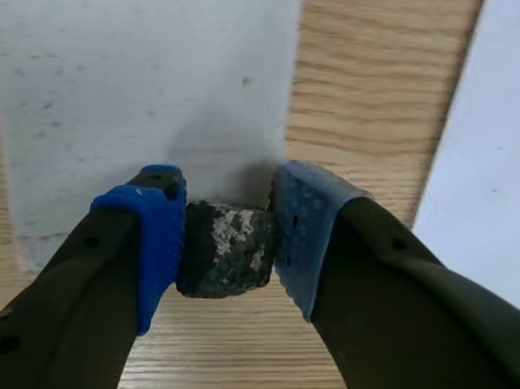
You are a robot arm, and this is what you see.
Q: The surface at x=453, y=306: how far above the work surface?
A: 5.3 cm
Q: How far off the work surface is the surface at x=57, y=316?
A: 5.1 cm
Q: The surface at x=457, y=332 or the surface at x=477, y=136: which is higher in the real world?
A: the surface at x=457, y=332
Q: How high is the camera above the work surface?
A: 11.3 cm
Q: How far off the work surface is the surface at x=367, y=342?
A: 4.0 cm
